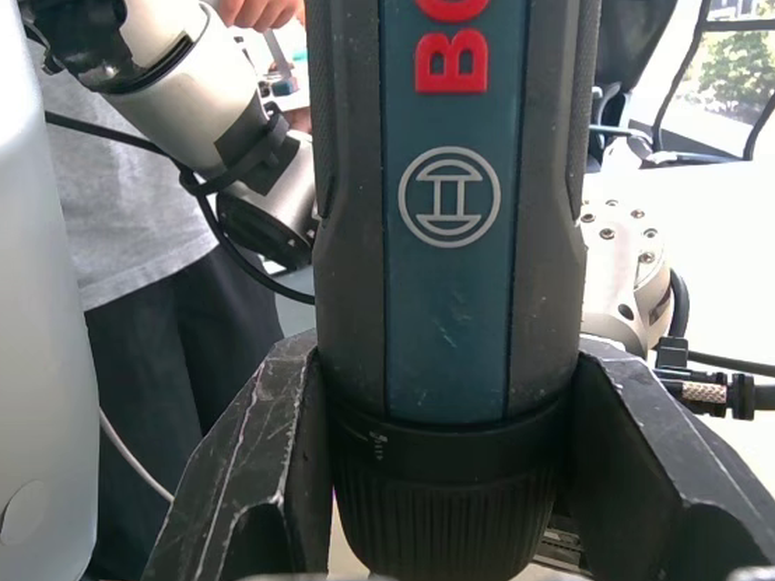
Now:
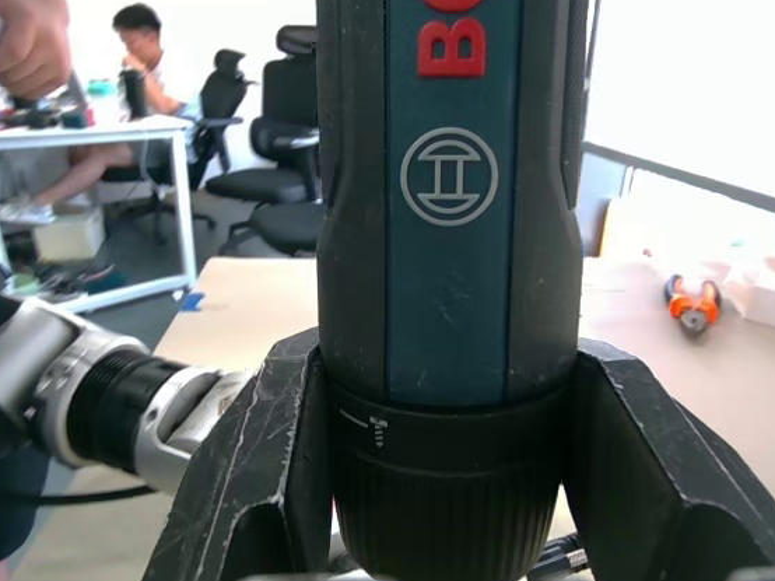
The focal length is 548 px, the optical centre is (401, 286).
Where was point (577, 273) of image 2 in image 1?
on the gripper
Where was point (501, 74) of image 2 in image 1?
moved
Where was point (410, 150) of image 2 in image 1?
moved
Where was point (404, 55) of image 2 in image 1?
moved
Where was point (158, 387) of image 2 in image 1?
hidden
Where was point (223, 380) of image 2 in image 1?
hidden
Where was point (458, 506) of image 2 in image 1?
on the gripper
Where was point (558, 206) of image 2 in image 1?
on the gripper
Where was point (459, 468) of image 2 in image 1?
on the gripper
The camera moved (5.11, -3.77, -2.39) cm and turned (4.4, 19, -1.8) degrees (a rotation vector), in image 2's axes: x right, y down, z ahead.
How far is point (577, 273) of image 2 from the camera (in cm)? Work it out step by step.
Match in image 1: it moves with the camera, so can't triangulate
Depth by eye ≈ 7.5 cm
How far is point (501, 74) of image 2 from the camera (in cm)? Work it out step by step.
Match in image 1: it moved, so can't triangulate
Depth by eye ≈ 6.4 cm
